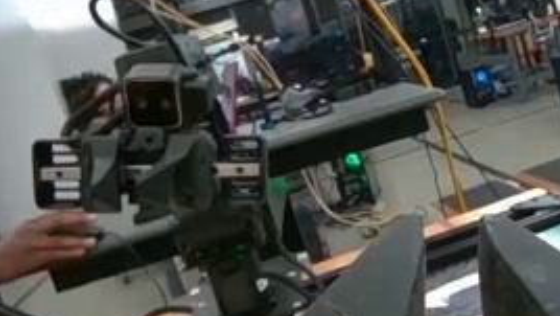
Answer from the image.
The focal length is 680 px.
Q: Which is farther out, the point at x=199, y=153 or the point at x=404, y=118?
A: the point at x=404, y=118
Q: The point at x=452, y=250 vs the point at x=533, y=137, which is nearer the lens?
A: the point at x=452, y=250
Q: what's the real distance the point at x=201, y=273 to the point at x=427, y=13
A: roughly 478.8 centimetres
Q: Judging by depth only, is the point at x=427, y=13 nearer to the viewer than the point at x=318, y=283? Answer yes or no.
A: no
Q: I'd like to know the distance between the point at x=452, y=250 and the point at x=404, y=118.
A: roughly 44.1 centimetres
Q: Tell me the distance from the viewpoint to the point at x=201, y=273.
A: roughly 75.5 centimetres
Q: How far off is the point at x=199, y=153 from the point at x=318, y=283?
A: roughly 24.0 centimetres
